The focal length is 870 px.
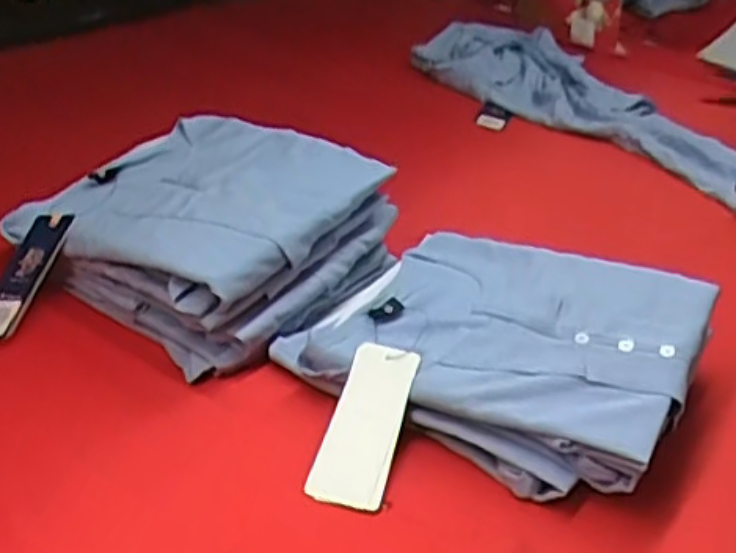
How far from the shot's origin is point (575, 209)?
3.825 feet

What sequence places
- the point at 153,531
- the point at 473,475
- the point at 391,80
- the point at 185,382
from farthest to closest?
1. the point at 391,80
2. the point at 185,382
3. the point at 473,475
4. the point at 153,531

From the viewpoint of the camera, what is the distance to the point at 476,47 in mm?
1267

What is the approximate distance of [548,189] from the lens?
1195mm

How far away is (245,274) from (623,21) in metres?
1.082

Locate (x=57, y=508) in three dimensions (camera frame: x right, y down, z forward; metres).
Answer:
(-0.193, 0.144, 0.547)

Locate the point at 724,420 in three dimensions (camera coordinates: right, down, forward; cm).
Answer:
(27.9, 11.3, 68.0)

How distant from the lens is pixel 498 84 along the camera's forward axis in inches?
49.62

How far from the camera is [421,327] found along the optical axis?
26.03 inches

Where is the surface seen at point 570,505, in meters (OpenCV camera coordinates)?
(0.132, 0.149, 0.568)

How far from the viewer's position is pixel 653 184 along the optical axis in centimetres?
107.1

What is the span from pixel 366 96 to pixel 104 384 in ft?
2.873

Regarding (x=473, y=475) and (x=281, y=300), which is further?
(x=281, y=300)

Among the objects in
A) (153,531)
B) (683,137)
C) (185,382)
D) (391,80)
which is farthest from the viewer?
(391,80)

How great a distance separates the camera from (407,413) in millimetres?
617

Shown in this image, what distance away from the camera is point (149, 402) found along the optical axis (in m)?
0.640

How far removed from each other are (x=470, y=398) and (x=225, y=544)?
185mm

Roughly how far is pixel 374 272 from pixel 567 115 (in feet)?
1.609

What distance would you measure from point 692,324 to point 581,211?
54.2 centimetres

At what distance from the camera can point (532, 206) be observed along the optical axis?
1227mm

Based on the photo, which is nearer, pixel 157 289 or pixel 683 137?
pixel 157 289

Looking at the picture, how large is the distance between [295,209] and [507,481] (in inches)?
10.22

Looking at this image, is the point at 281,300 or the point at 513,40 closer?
the point at 281,300
